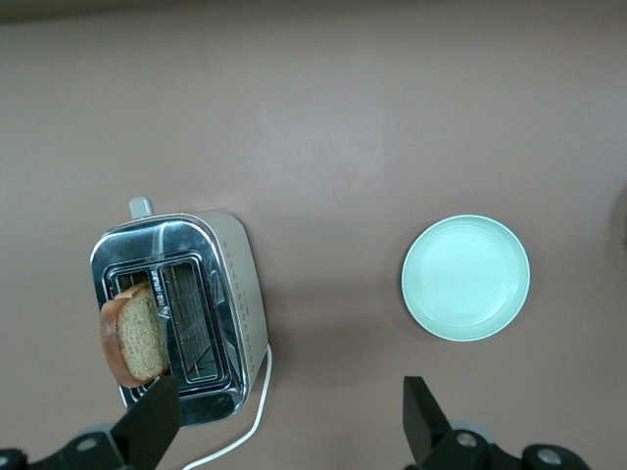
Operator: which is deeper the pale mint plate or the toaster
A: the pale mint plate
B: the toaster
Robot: A
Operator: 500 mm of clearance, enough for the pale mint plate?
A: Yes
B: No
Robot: A
